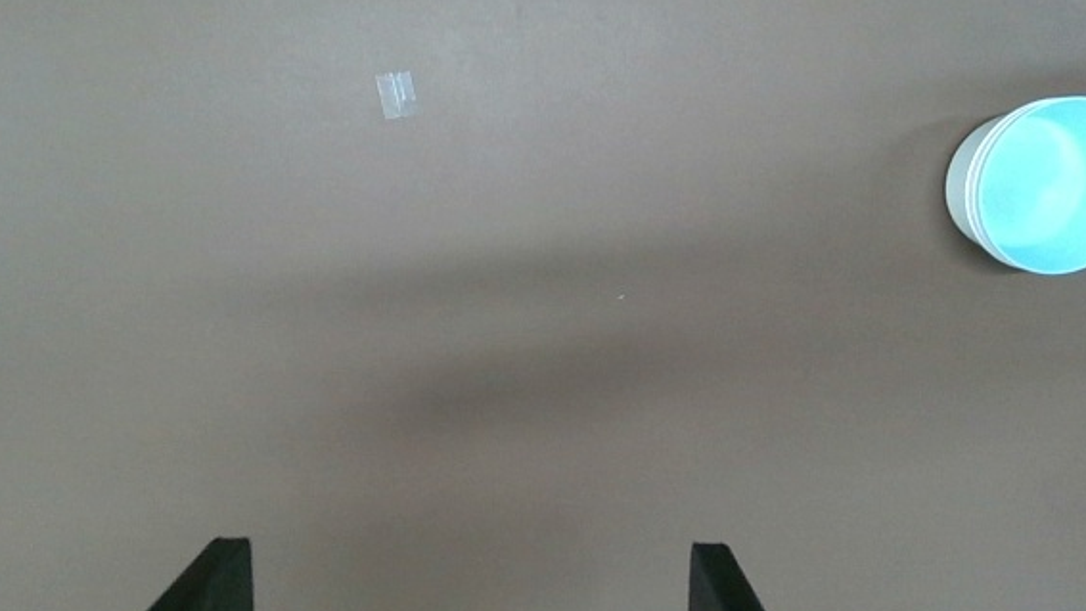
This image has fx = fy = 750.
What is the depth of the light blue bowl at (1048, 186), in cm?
52.3
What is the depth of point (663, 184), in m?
0.539
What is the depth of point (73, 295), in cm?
54.1
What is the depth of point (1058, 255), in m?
0.525
